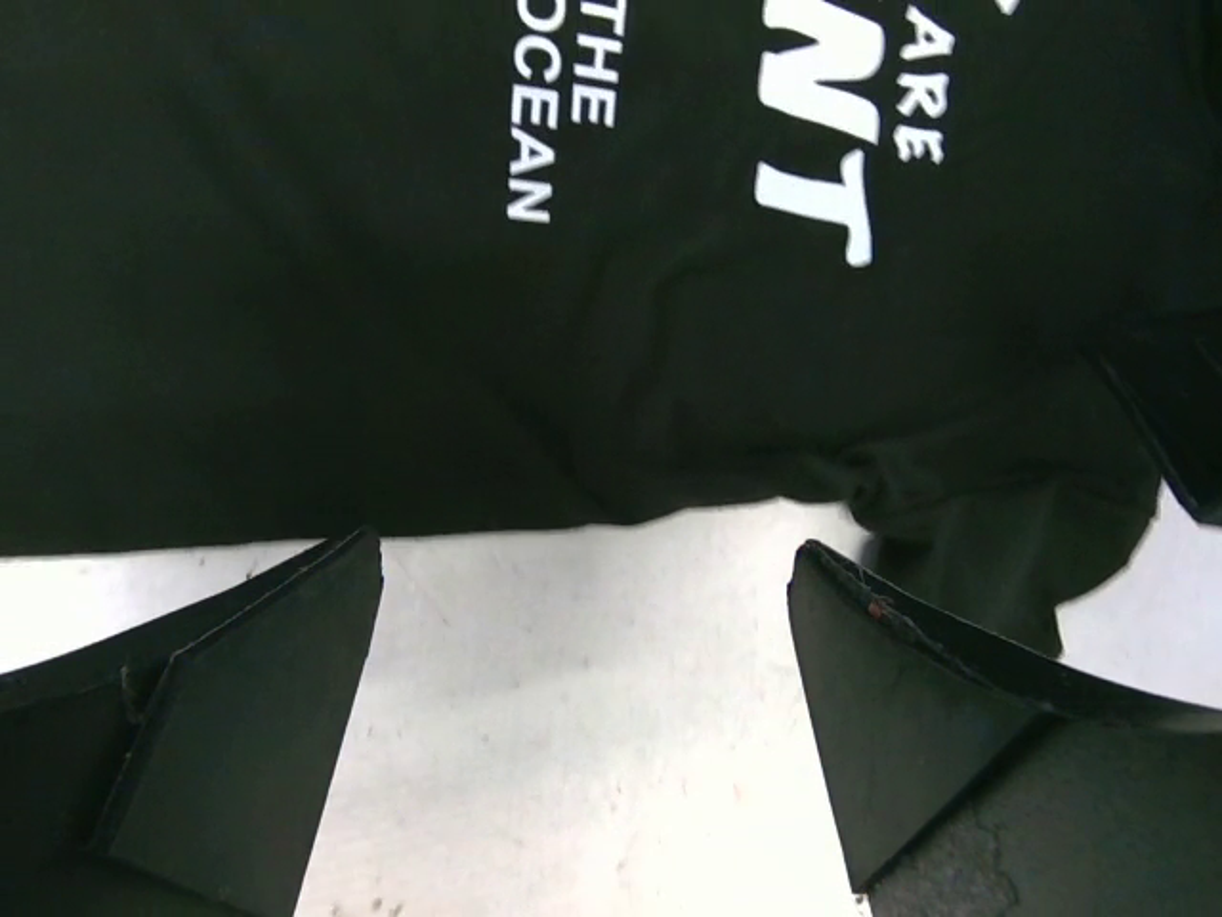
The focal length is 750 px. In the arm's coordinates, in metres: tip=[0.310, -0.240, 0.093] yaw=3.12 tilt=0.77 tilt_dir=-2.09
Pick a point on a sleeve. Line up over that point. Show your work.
Sleeve: at (999, 514)
Spot straight below the gripper: (482, 472)
Offset right in the picture ≈ 0.212 m
Offset up in the picture ≈ -0.037 m
Picture right, in the arm's axes = (cos(yaw), sin(yaw)) = (cos(3.12), sin(3.12)) = (-1.000, 0.022)
Picture up, in the arm's axes = (-sin(yaw), cos(yaw)) = (-0.022, -1.000)
Move = offset right × picture right + offset up × picture up = 0.212 × (-1.000, 0.022) + (-0.037) × (-0.022, -1.000) = (-0.211, 0.042) m
Target = tip + move = (0.310, -0.240) + (-0.211, 0.042) = (0.099, -0.198) m
Distance to move = √((-0.211)² + 0.042²) = 0.215 m
Lined up already (within 0.02 m)? 0.215 ≥ 0.02, so no
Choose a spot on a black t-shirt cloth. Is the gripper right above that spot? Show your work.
Black t-shirt cloth: at (804, 256)
Spot straight below the gripper: (482, 472)
Offset right in the picture ≈ 0.107 m
Offset up in the picture ≈ 0.061 m
Picture right, in the arm's axes = (cos(yaw), sin(yaw)) = (cos(3.12), sin(3.12)) = (-1.000, 0.022)
Picture up, in the arm's axes = (-sin(yaw), cos(yaw)) = (-0.022, -1.000)
Move = offset right × picture right + offset up × picture up = 0.107 × (-1.000, 0.022) + 0.061 × (-0.022, -1.000) = (-0.108, -0.059) m
Target = tip + move = (0.310, -0.240) + (-0.108, -0.059) = (0.202, -0.299) m
Distance to move = √((-0.108)² + (-0.059)²) = 0.123 m
Lined up (within 0.02 m)? 0.123 ≥ 0.02, so no
